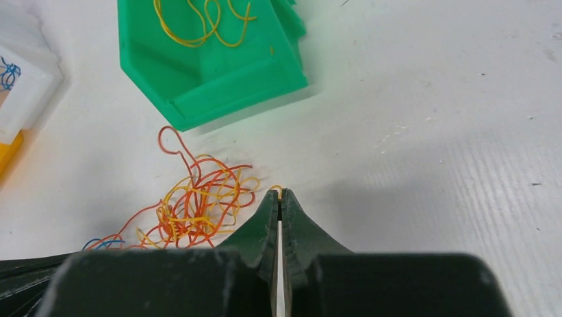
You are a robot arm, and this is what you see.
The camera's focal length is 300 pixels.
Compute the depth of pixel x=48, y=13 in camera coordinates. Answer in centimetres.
43.9 centimetres, roughly.
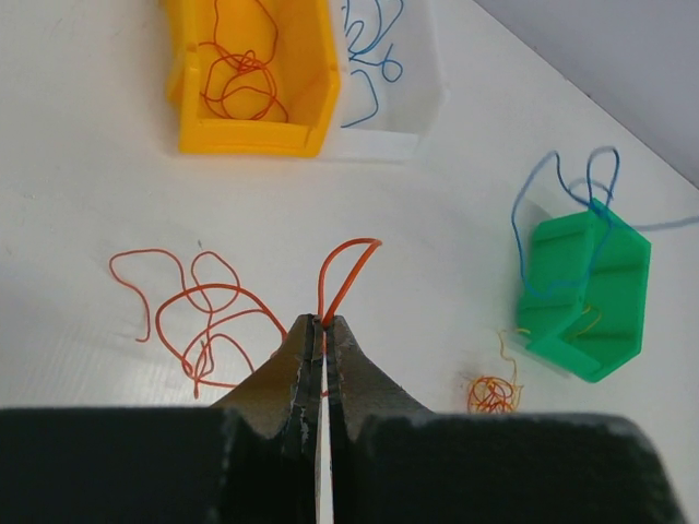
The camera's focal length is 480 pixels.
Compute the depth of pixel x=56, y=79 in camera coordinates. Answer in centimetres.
34.2 centimetres, roughly.
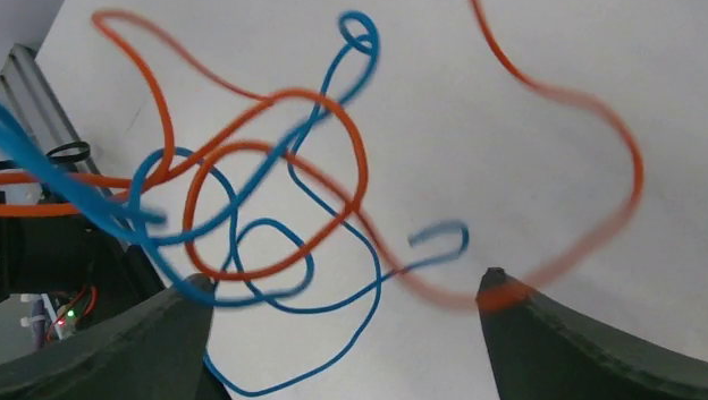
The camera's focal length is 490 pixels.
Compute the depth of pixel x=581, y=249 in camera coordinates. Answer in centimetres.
21.0 centimetres, roughly.
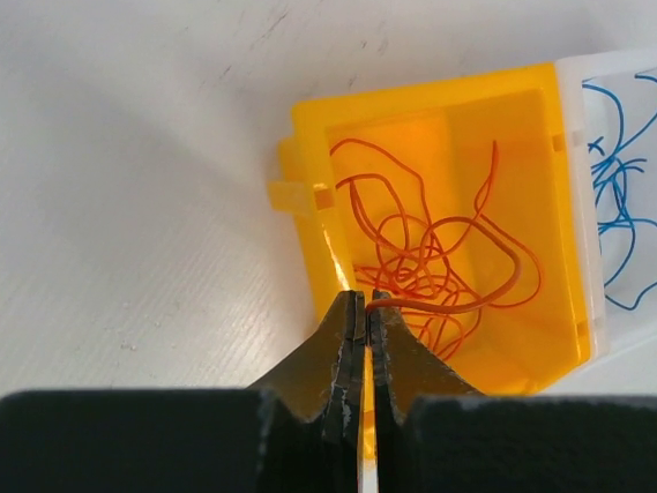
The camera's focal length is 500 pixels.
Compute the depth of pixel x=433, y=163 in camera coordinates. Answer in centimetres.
27.6 centimetres, roughly.
